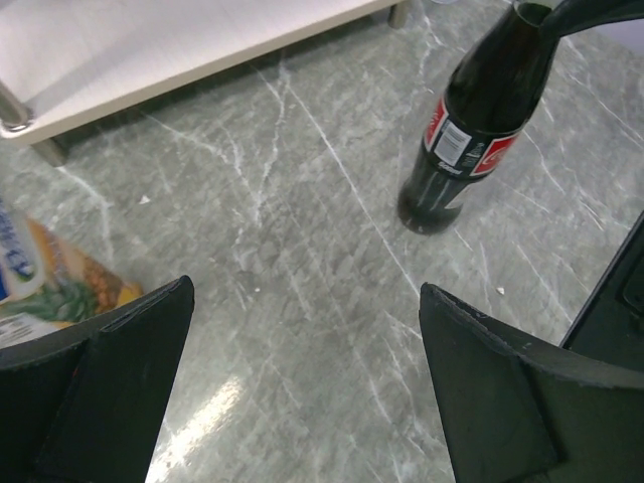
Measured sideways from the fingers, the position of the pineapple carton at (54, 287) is 0.147 meters left.
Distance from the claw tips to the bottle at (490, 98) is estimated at 0.184 meters.
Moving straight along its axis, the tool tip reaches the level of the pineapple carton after 0.040 meters.
